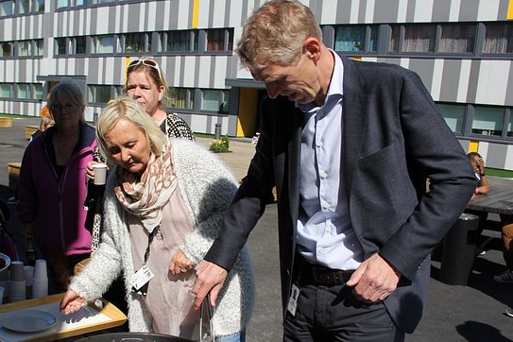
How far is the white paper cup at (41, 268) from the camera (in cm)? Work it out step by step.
Endpoints: (40, 258), (40, 279)
Actual size ≈ 12.2 cm
Apparent size = 279 - 258 = 21 px
Focal length ≈ 570 px
Distance from the camera = focal length · actual size / apparent size = 570 · 12.2 / 21 = 331.1 cm
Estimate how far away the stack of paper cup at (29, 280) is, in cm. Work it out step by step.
Endpoints: (29, 265), (29, 298)
Actual size ≈ 21.2 cm
Apparent size = 298 - 265 = 33 px
Distance from the camera = focal length · actual size / apparent size = 570 · 21.2 / 33 = 366.2 cm
